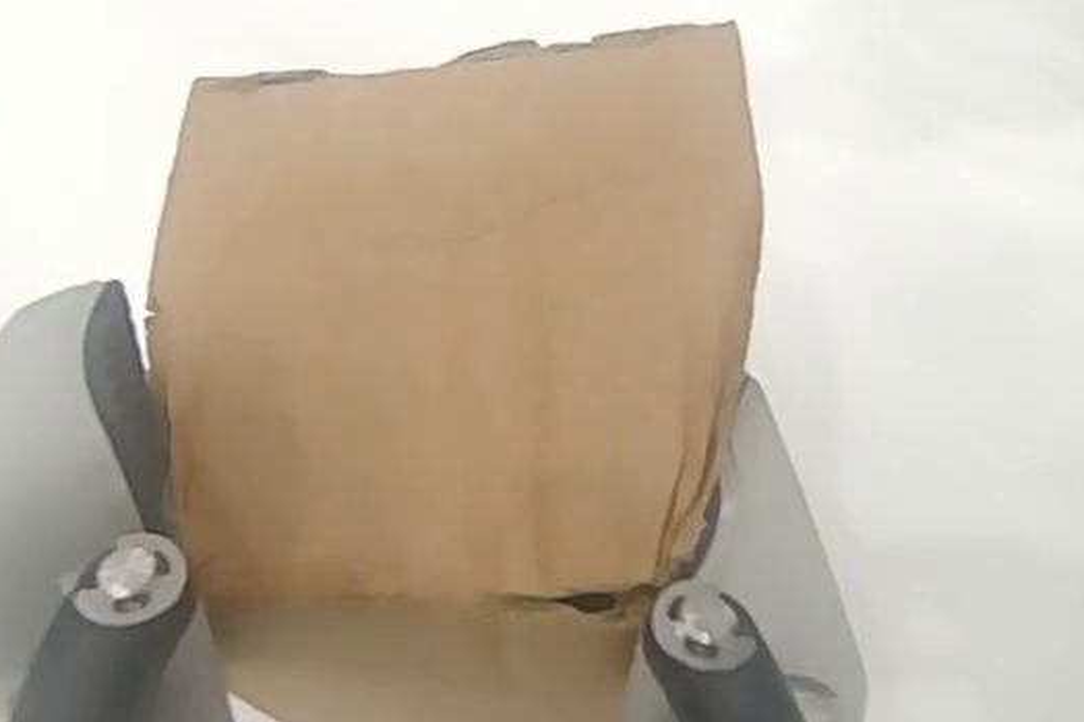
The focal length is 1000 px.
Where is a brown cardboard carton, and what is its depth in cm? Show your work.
Position in the image: (449, 313)
Edges: (169, 432), (741, 372)
Apparent span = √((741 − 169)² + (432 − 372)²) = 575 px
Actual span ≈ 6.8 cm
Depth = focal length × actual span / apparent span = 1000 × 6.8 / 575 = 11.8 cm
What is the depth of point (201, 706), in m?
0.09
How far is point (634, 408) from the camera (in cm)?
11.3
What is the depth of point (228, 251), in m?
0.13
